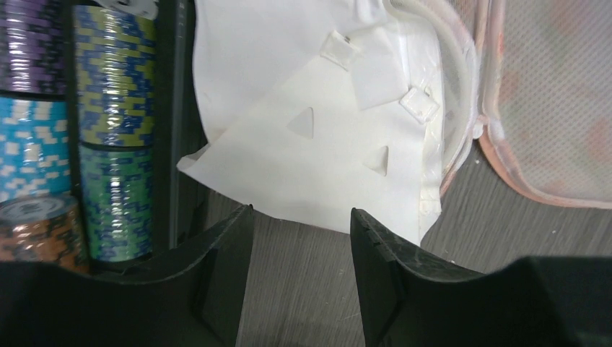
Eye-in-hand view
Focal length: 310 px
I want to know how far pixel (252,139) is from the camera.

Around 185 mm

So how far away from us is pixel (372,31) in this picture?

Around 158 mm

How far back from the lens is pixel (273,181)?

Around 196 mm

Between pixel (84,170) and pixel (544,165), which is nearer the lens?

Pixel (84,170)

